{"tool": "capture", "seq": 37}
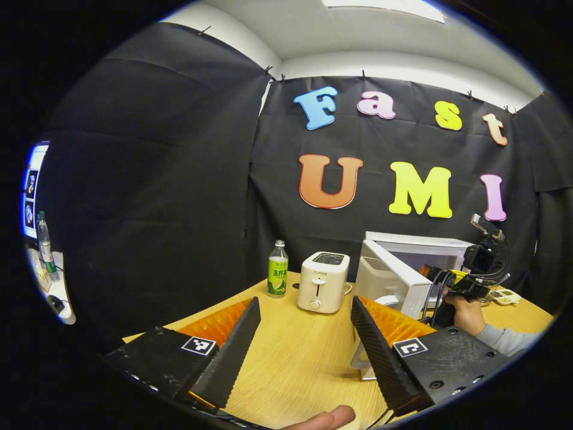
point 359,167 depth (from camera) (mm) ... 876
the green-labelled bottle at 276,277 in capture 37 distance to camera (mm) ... 539
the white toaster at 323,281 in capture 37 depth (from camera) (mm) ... 448
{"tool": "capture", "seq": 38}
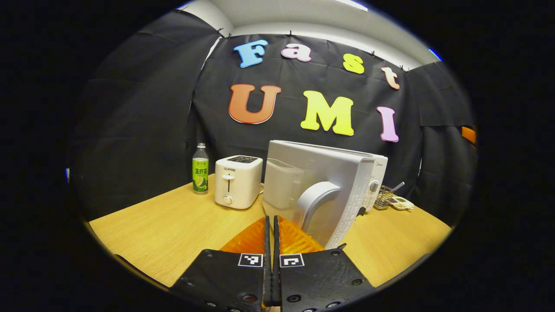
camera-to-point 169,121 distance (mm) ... 605
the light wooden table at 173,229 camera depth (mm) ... 210
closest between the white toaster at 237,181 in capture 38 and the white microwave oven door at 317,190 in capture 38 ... white microwave oven door
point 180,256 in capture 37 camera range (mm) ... 699
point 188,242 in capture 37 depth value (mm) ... 730
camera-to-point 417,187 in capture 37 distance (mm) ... 772
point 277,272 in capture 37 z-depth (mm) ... 538
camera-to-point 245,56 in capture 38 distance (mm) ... 762
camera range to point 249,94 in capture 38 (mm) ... 788
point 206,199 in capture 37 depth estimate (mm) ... 798
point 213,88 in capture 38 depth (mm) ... 770
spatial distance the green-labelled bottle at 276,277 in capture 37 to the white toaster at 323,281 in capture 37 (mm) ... 153
